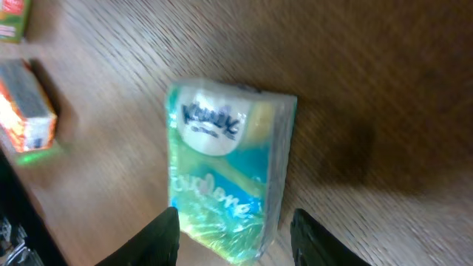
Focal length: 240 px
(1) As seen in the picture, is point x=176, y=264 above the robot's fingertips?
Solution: no
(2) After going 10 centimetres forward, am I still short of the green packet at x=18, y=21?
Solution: yes
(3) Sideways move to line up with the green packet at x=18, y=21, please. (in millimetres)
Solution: left by 187 millimetres
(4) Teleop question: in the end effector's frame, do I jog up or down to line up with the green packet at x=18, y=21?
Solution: up
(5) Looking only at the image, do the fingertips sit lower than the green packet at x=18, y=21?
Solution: yes
